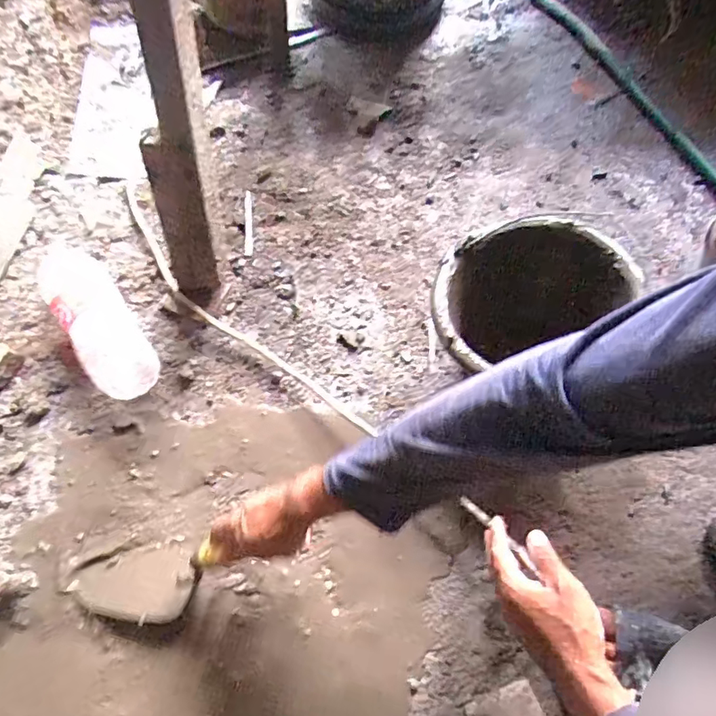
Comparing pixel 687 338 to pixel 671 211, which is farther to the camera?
pixel 671 211

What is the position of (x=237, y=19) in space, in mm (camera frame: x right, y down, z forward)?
(-256, -720, 1087)

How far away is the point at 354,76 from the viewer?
1083 millimetres

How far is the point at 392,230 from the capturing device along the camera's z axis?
0.880m

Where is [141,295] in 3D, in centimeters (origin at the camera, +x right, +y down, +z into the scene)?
(-36.3, -10.5, 85.5)

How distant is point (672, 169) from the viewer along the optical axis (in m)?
0.905

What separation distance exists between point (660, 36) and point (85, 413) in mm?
1166

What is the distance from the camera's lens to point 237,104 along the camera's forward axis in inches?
42.31

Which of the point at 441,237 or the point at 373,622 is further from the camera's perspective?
the point at 441,237

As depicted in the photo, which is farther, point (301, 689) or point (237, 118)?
point (237, 118)

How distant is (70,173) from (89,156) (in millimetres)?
49

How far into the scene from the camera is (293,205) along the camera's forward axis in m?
0.919

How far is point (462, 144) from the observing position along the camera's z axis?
0.957 m

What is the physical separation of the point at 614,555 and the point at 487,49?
990 millimetres

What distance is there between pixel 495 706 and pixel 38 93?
50.14 inches

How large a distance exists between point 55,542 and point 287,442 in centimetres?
32.8

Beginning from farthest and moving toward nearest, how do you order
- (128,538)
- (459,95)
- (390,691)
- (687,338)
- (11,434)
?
(459,95), (11,434), (128,538), (390,691), (687,338)

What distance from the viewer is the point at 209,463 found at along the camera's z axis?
71.9 centimetres

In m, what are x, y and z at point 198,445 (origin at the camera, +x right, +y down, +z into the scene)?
(-0.229, 0.125, 0.732)

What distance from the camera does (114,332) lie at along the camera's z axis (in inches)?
30.72

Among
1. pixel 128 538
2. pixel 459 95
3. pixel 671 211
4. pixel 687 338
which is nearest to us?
pixel 687 338

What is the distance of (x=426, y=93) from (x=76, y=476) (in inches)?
37.13

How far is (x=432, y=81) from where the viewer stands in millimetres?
1053
